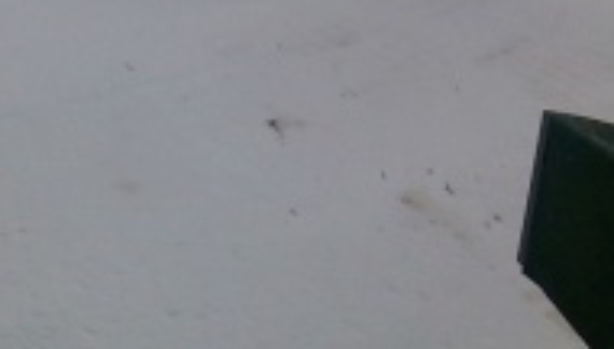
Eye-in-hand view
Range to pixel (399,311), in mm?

About 181 mm.

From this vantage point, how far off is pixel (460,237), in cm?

Somewhere near 21.0 cm.

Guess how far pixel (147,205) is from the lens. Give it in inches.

7.5 in from the camera.

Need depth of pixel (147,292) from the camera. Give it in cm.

Estimated at 16.6 cm.

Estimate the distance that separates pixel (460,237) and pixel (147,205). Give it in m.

Around 0.090 m.

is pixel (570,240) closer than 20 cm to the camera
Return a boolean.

True

